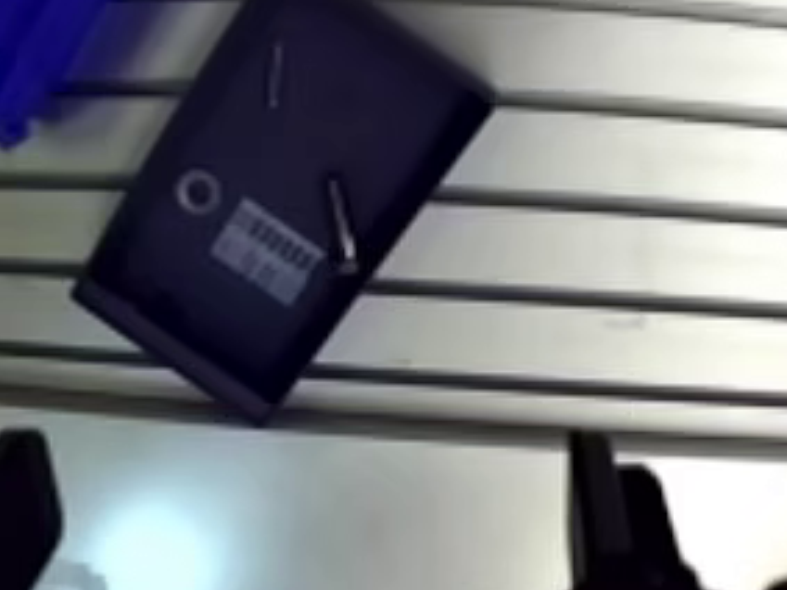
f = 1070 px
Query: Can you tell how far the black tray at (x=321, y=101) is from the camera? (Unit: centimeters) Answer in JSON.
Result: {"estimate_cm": 51}
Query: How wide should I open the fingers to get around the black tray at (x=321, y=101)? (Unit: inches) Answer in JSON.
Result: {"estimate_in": 5}
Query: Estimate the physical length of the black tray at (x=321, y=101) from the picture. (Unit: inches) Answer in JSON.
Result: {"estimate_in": 8}
